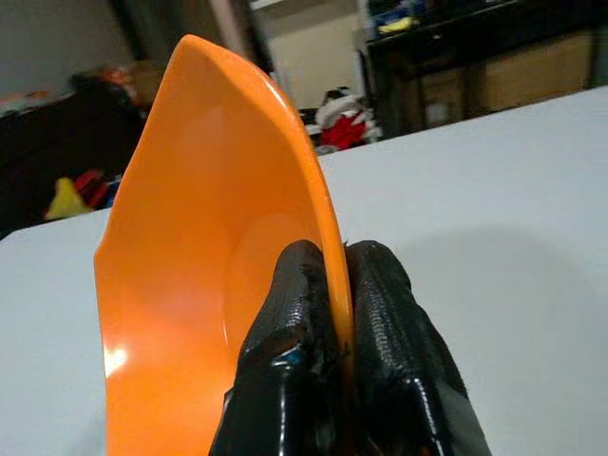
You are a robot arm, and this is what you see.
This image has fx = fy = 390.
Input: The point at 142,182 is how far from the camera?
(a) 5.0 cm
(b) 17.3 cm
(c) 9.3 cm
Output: (b)
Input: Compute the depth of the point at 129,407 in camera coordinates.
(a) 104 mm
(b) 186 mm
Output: (b)
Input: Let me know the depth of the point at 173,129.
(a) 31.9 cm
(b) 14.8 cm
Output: (b)
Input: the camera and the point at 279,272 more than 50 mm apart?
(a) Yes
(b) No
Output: (a)
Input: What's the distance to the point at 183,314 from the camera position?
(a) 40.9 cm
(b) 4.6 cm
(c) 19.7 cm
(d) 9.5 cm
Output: (c)
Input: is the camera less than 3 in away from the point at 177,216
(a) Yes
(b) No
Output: (b)
